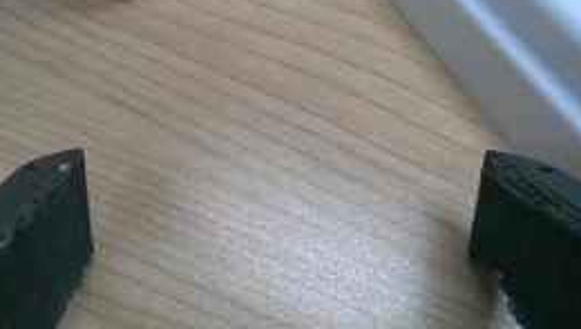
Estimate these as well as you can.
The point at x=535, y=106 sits 112mm from the camera.
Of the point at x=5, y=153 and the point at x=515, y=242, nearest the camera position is the point at x=515, y=242.
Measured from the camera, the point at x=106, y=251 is 101mm away.
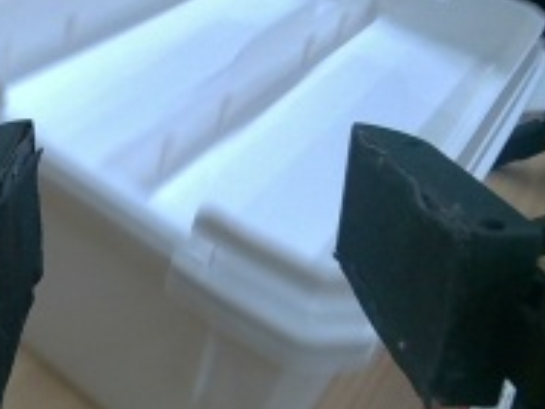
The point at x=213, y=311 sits 166mm from the camera.
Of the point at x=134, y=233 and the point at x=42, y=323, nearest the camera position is the point at x=134, y=233.
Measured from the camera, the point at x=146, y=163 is 215mm away.
